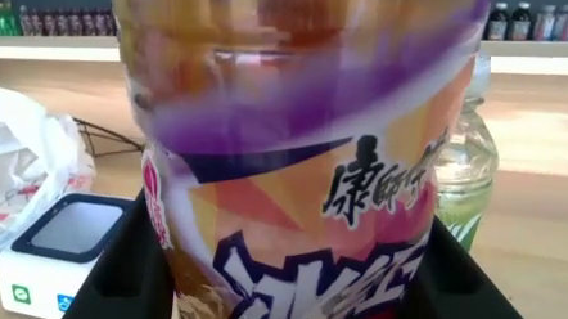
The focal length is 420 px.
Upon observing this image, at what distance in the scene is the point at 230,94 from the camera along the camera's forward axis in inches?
2.40

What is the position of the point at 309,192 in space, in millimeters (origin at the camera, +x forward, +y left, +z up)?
(67, -4, -5)

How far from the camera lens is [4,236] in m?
0.424

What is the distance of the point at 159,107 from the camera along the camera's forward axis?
6.7 centimetres

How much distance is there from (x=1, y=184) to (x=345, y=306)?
648 mm

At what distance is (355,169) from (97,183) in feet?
1.960

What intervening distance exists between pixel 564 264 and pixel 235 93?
476 mm

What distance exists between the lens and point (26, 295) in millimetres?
321

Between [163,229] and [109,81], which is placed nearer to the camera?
[163,229]

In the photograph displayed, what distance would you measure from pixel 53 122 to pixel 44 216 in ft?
0.700

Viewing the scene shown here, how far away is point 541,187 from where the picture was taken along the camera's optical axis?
57.1 cm

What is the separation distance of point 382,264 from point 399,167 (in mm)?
19

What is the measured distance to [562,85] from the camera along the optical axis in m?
0.571

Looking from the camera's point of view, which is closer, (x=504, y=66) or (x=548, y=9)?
(x=504, y=66)

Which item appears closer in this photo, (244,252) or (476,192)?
(244,252)

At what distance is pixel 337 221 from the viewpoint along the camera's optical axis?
71mm

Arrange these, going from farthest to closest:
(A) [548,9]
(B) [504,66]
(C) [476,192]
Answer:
(A) [548,9], (B) [504,66], (C) [476,192]

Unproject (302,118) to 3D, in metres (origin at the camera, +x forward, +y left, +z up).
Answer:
(0.062, -0.002, 0.006)

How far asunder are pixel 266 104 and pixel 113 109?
0.770m

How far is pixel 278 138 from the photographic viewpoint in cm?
6.3

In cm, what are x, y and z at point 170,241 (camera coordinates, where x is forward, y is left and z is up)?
(8.1, 2.3, -1.6)

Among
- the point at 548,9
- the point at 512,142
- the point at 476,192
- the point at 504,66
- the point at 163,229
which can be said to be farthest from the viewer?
the point at 548,9

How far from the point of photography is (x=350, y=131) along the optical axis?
0.064 metres
